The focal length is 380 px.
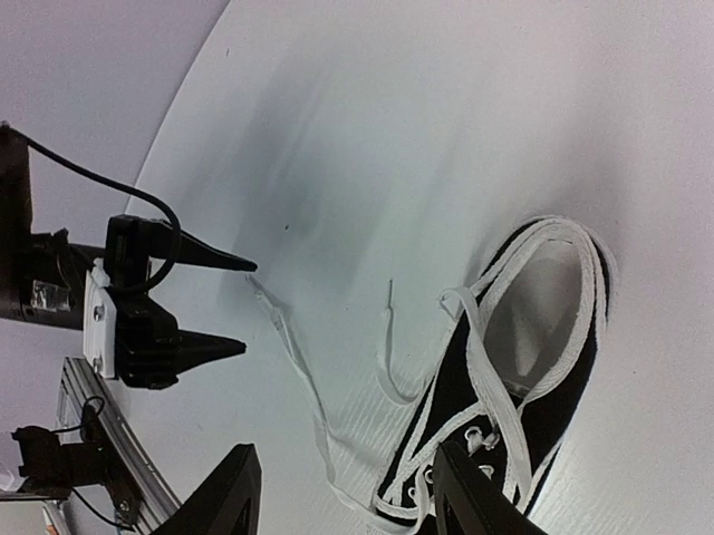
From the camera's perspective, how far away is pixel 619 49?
0.638ft

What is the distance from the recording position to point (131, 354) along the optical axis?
138 mm

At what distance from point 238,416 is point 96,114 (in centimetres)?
44.7

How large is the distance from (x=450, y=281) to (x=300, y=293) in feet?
0.400

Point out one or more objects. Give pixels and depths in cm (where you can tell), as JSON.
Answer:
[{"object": "shoe", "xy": [565, 401], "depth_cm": 13.6}, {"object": "lace", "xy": [306, 379]}]

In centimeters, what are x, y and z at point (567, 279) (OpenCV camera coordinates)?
(12.6, 0.6, 19.7)

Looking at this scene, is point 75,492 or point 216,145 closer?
point 216,145

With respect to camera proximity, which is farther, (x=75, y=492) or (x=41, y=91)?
(x=75, y=492)

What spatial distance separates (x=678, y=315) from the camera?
0.161 metres

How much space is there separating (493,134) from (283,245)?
19.0 centimetres

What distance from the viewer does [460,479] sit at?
74mm

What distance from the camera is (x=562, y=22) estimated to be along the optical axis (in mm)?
219

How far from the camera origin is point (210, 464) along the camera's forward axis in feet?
1.090

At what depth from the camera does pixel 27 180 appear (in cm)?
15.5

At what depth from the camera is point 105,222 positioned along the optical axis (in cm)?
50.6

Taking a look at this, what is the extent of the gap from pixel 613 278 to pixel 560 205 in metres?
0.055

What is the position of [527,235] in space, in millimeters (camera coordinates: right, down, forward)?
(72, -13, 144)

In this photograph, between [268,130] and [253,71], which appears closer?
[268,130]
